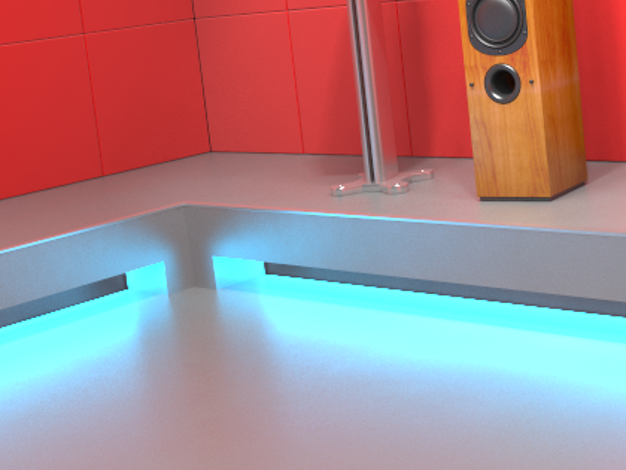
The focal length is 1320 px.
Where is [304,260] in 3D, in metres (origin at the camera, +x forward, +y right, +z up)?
(3.54, -0.02, -0.07)

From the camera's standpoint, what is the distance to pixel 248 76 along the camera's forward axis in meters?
4.72

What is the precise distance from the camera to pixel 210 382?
2.95m

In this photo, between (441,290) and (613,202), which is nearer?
(613,202)

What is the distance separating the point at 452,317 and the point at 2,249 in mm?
1173

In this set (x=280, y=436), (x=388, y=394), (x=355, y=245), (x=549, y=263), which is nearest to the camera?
(x=280, y=436)

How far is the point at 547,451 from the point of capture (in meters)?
2.33

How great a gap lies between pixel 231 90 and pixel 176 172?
450 mm

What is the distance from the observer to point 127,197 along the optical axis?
161 inches

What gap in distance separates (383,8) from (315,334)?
4.51 feet

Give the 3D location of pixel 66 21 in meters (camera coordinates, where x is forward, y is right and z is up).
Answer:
(4.47, -0.84, 0.73)

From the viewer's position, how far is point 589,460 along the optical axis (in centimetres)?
227

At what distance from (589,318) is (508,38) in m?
0.70

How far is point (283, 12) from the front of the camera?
452cm

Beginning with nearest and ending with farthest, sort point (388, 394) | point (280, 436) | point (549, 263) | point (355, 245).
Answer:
point (280, 436)
point (388, 394)
point (549, 263)
point (355, 245)

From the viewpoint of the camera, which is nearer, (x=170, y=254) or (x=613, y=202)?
(x=613, y=202)

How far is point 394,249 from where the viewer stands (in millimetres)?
3295

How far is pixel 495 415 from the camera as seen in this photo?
2.54m

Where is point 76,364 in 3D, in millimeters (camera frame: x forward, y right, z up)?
(3220, -572, -313)

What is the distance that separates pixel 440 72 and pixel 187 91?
115 cm

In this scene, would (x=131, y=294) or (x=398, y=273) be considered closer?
(x=398, y=273)

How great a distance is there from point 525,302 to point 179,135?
193cm

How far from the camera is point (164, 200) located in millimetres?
3945
